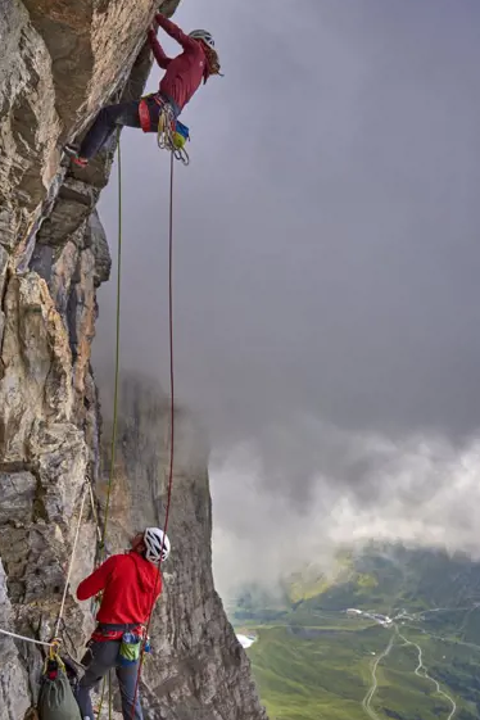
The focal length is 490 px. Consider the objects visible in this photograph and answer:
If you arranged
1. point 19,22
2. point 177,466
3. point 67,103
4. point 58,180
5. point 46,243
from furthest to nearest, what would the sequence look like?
point 177,466 → point 46,243 → point 58,180 → point 67,103 → point 19,22

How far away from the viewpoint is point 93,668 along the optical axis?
717cm

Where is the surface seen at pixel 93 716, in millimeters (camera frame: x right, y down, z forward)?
(-2325, 5636, 7479)

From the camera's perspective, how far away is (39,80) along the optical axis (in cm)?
737

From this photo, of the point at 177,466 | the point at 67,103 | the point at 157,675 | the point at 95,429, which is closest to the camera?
the point at 67,103

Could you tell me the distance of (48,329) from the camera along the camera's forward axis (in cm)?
1064

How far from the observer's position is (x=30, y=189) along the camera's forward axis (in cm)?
876

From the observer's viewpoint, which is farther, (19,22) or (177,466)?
(177,466)

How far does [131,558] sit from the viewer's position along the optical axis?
737cm

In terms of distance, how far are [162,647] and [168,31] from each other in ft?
135

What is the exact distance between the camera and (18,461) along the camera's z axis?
33.1 feet

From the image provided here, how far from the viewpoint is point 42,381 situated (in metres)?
11.2

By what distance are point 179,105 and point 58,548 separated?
30.7 feet

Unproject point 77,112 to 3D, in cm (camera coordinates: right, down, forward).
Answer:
(-286, -434, 857)

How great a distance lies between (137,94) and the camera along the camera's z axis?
42.3ft

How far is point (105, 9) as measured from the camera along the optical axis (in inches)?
279

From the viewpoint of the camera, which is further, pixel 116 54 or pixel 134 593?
pixel 116 54

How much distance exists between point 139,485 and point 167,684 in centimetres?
1790

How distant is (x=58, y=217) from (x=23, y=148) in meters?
5.89

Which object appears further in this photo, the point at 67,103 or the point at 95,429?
the point at 95,429

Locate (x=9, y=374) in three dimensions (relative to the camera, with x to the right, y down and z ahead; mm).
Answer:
(-4622, 289, 9621)

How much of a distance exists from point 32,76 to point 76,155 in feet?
11.1

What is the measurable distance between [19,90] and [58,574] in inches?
325
